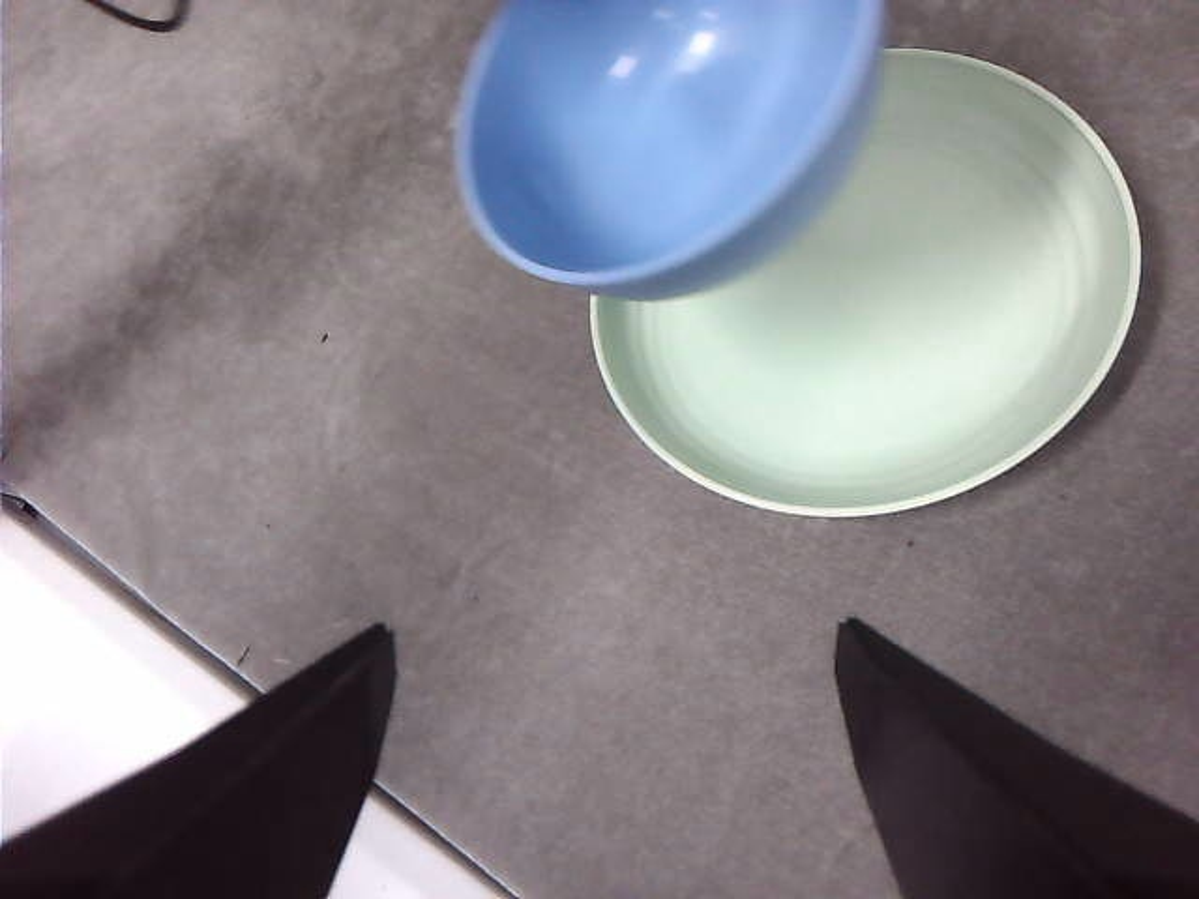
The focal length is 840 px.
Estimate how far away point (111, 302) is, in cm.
48.9
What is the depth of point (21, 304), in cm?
51.8
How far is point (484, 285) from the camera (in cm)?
40.5
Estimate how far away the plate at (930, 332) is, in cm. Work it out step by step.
Physical size: about 18.9 cm
Edge pixels: (691, 477), (1097, 136)
Size in pixels = sqrt((1097 - 691)^2 + (477 - 136)^2) = 530 px
Depth = focal length * physical size / size in pixels = 840 * 18.9 / 530 = 30.0 cm
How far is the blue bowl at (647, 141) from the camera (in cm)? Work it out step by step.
Physical size: about 12.7 cm
Edge pixels: (458, 148), (855, 148)
Size in pixels = 855 - 458 = 397 px
Depth = focal length * physical size / size in pixels = 840 * 12.7 / 397 = 26.9 cm
